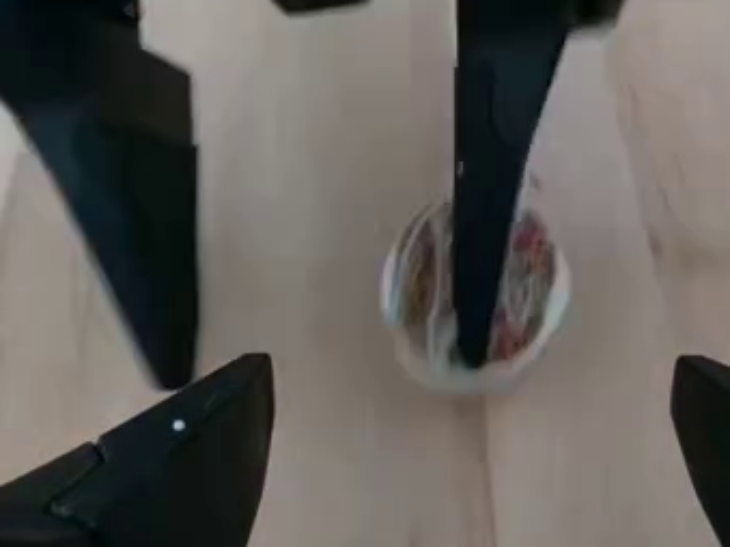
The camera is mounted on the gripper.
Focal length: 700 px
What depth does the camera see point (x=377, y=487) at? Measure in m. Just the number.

0.155

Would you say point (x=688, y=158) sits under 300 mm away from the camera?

Yes.

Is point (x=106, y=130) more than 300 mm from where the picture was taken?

No.

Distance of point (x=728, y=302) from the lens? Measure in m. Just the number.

0.163

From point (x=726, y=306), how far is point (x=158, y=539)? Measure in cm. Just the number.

14.3

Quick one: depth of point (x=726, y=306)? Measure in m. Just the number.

0.163

